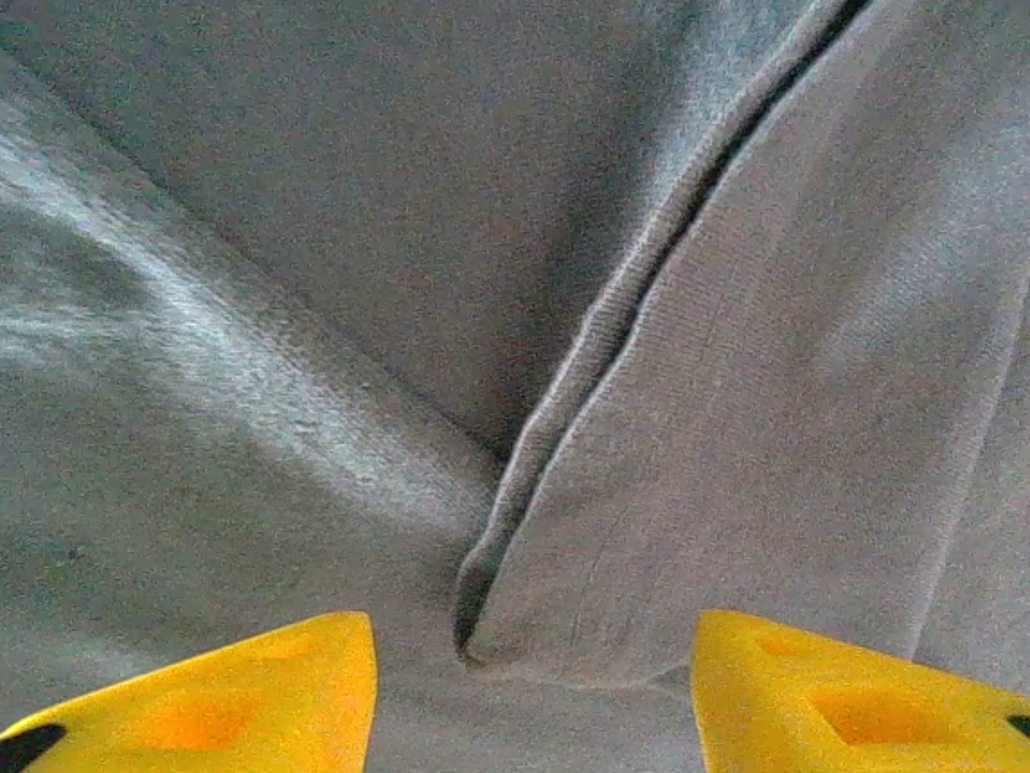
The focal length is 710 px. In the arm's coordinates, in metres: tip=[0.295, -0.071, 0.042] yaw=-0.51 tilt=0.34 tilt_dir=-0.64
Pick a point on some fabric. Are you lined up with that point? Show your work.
Fabric: pixel (838, 434)
Going straight down, the gripper lands at: (485, 542)
Gap right in the image ≈ 0.065 m
Gap up in the image ≈ 0.007 m
Image right, in the arm's axes = (cos(yaw), sin(yaw)) = (cos(-0.51), sin(-0.51)) = (0.873, -0.488)
Image up, in the arm's axes = (-sin(yaw), cos(yaw)) = (0.488, 0.873)
Move = gap right × image right + gap up × image up = 0.065 × (0.873, -0.488) + 0.007 × (0.488, 0.873) = (0.060, -0.026) m
Target = tip + move = (0.295, -0.071) + (0.060, -0.026) = (0.355, -0.097) m
Distance to move = √(0.060² + (-0.026)²) = 0.065 m
Lined up (within 0.02 m)? 0.065 ≥ 0.02, so no
